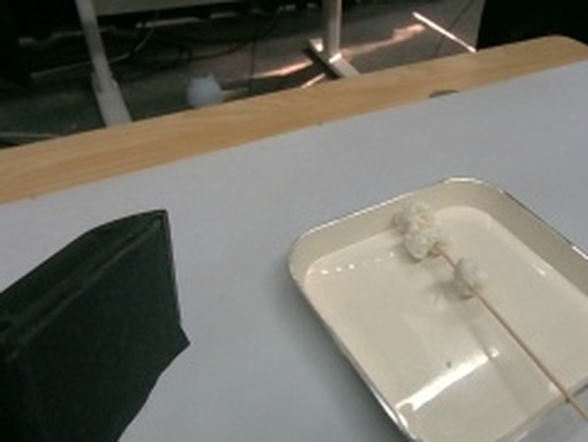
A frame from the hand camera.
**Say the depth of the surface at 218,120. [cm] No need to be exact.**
The depth is 46 centimeters.

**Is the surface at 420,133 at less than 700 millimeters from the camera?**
yes

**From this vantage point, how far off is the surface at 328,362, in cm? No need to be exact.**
About 26 centimeters from the camera.

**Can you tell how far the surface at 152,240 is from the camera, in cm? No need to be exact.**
9 centimeters, roughly.

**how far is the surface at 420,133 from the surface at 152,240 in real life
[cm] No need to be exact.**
It's about 35 centimeters.

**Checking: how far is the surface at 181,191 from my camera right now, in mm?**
About 358 millimeters from the camera.

